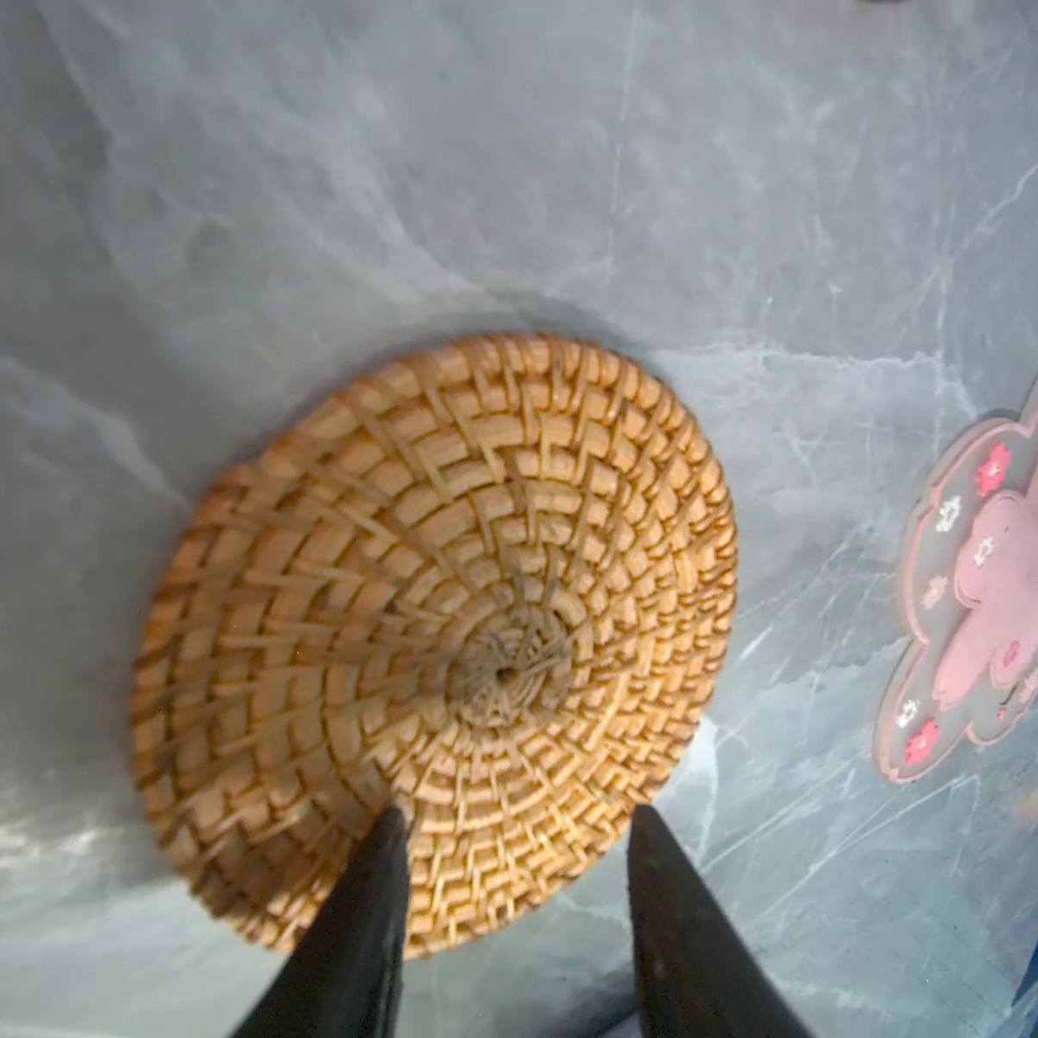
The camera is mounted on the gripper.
Question: Before I do anything, I need to know how wide the rattan coaster seen at [438, 629] is. A rough figure will do.
Answer: About 4 inches.

Question: Give me the range from the camera to the pink-flower coaster seen at [1015, 524]. A rough figure will do.
Answer: About 8 inches.

